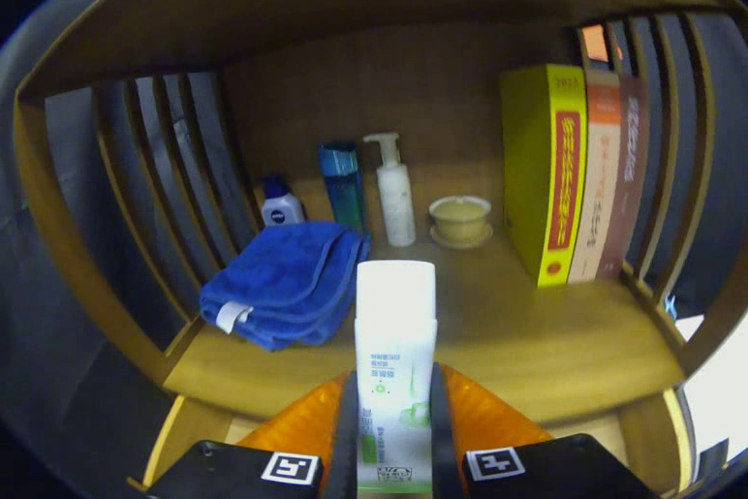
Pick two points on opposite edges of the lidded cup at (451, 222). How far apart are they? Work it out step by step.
Physical size ≈ 8.0 cm
Opposite edges: (431, 224), (489, 220)
Size in the image = √((489 - 431)² + (224 - 220)²) = 58 px
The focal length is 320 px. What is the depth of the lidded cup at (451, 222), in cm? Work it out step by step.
Distance = focal length × physical size / size in the image = 320 × 8.0 / 58 = 44.1 cm
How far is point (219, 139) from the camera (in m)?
0.409
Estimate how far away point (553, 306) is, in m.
0.319
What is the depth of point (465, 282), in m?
0.383
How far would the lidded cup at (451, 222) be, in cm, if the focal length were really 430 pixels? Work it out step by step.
Distance = focal length × physical size / size in the image = 430 × 8.0 / 58 = 59.3 cm
